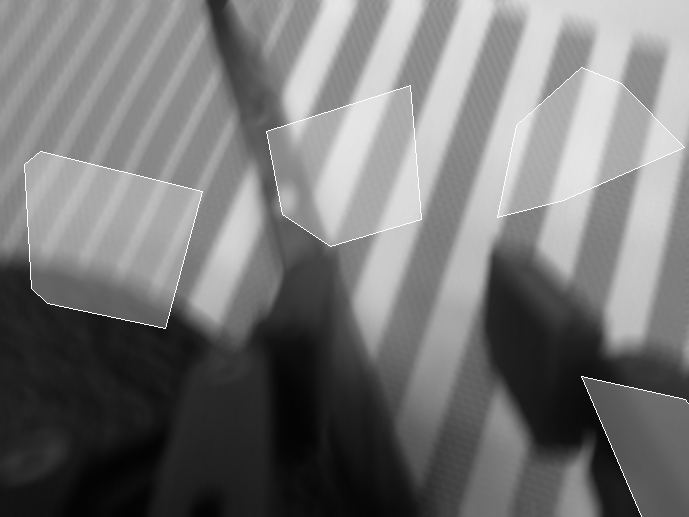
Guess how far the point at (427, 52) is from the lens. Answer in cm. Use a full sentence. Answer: The estimated depth of the point at (427, 52) from the camera is 15.2cm.
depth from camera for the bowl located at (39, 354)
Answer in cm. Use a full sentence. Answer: The distance from the camera to the bowl located at (39, 354) is 12.3cm.
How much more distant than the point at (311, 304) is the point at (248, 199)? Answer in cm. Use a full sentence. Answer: Compared with the point at (311, 304), the point at (248, 199) is farther from the lens by 6.8cm.
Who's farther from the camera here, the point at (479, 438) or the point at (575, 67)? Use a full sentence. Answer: Given the point at (479, 438) and the point at (575, 67), the farther one from the lens is the point at (575, 67).
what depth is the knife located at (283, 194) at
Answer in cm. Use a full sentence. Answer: The distance from the camera to the knife located at (283, 194) is 13.5cm.
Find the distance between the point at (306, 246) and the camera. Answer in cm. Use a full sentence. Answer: Along the camera's viewing axis, the point at (306, 246) is 13.3cm out.
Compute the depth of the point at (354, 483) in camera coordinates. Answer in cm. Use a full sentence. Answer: The camera is separated from the point at (354, 483) by 11.0cm.
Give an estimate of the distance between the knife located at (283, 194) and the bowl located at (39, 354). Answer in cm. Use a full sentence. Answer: Between the knife located at (283, 194) and the bowl located at (39, 354), the distance is 7.5cm.
